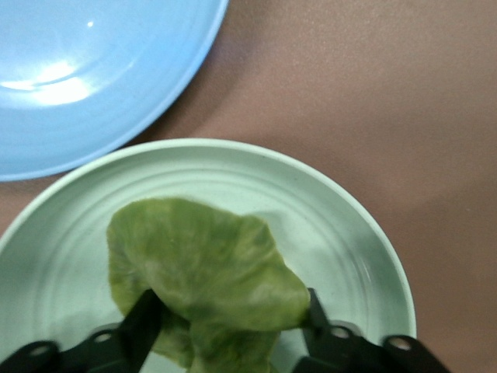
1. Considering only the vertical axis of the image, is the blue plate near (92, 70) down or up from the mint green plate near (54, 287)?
up
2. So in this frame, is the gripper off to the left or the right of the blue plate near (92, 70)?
right
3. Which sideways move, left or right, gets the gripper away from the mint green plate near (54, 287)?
right
